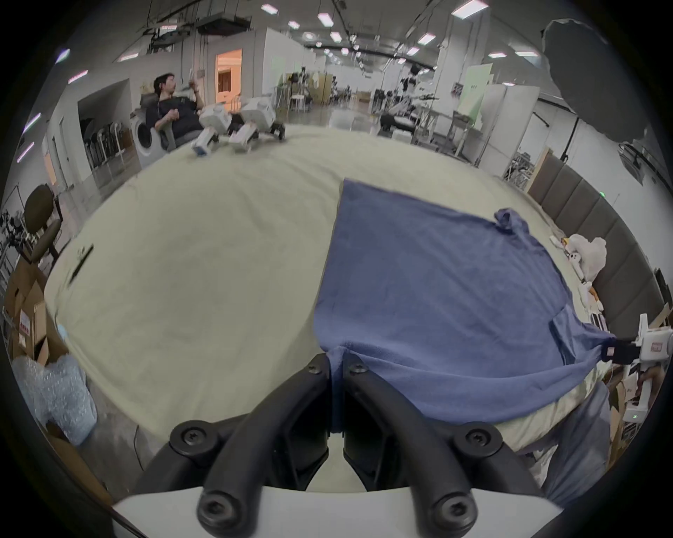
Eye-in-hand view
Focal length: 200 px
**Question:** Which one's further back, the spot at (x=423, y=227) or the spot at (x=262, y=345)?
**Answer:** The spot at (x=423, y=227).

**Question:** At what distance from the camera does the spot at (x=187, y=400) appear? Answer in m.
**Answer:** 0.130 m.

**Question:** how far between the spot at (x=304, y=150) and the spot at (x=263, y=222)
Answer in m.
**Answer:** 0.393 m.

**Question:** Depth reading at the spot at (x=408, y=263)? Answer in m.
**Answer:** 0.283 m.

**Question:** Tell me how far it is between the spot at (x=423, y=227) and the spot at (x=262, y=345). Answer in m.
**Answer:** 0.331 m.

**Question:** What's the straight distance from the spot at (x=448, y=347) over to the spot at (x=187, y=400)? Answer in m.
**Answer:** 0.294 m.

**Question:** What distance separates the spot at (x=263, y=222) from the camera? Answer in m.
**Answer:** 0.301 m.

